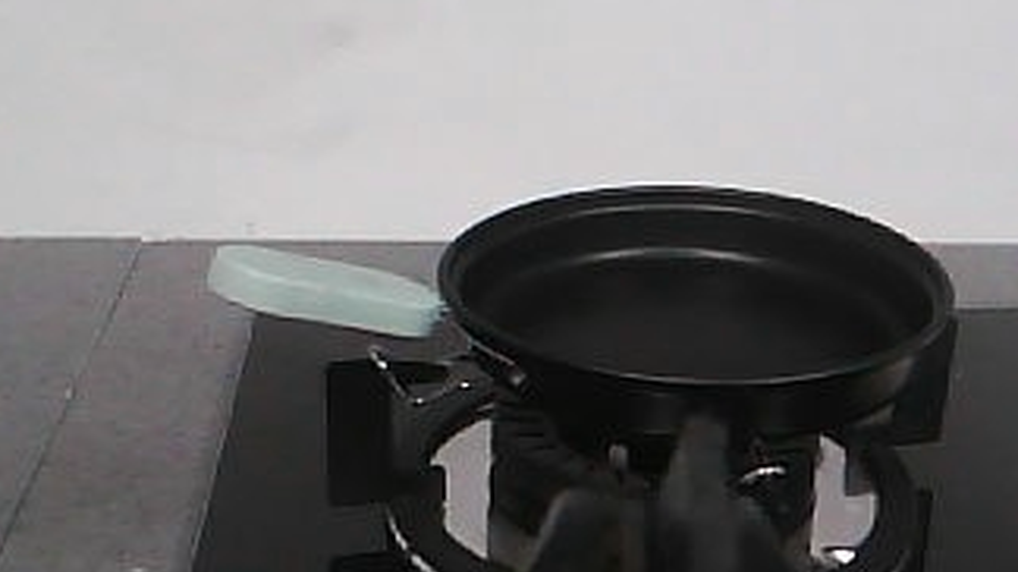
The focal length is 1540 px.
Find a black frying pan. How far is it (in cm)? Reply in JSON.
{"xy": [629, 306], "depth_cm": 54.3}
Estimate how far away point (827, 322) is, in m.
0.529
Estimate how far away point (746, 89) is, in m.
0.762
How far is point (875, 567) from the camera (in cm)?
48.4
